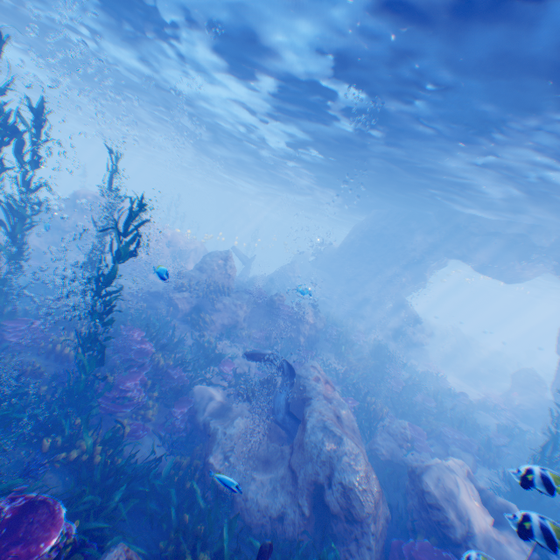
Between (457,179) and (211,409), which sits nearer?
(211,409)

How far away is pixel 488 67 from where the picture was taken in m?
7.93

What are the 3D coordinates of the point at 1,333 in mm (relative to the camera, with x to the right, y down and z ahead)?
(-8903, 1719, 8945)

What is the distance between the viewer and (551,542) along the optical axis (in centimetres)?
312

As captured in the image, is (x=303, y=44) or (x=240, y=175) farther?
(x=240, y=175)

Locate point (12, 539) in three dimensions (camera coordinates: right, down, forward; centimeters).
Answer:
(-352, 342, 369)

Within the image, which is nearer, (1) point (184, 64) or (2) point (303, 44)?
(2) point (303, 44)

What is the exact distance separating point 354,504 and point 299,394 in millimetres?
3807

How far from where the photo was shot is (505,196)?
15.6 metres

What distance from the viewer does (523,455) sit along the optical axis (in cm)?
1462

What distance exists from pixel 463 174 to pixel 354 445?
14576 mm

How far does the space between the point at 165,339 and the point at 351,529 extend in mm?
9435

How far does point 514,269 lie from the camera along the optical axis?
861 inches

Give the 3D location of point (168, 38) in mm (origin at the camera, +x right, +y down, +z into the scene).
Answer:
(-4688, -10166, 11766)

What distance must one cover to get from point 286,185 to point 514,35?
2562cm

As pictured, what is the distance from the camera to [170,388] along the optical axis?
33.0ft

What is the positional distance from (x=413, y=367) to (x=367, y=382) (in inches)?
403

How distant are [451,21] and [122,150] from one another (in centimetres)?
5537

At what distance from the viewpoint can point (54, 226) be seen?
18.4m

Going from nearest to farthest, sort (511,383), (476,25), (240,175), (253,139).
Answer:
(476,25) → (253,139) → (511,383) → (240,175)

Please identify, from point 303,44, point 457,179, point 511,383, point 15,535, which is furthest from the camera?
point 511,383

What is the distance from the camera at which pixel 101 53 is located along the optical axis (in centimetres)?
1531

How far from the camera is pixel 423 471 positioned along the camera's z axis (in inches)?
292
